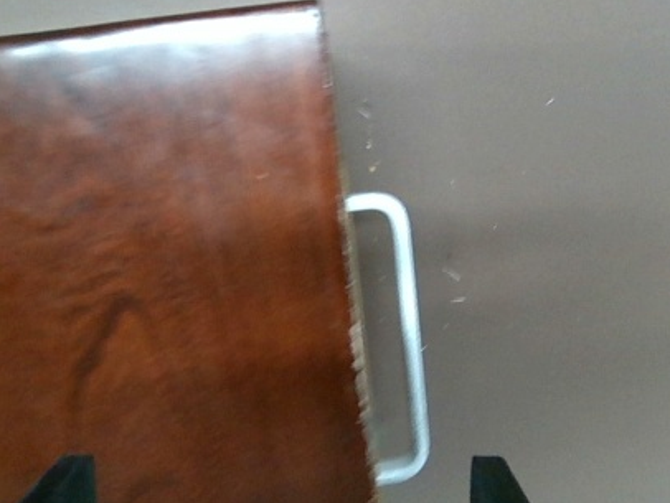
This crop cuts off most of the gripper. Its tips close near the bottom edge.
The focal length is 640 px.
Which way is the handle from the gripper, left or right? right
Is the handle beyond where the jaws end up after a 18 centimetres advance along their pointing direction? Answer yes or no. Yes
